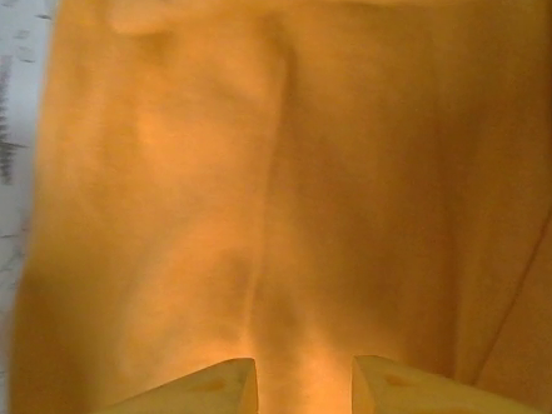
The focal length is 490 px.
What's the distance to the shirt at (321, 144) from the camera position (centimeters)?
12 centimeters.
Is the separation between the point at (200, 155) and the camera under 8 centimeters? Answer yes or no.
No.
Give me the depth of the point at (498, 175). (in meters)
0.10 meters.
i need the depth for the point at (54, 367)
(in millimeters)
162 millimeters.
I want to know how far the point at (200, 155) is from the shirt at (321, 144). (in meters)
0.03 meters.
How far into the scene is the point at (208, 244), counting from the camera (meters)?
0.13 meters.
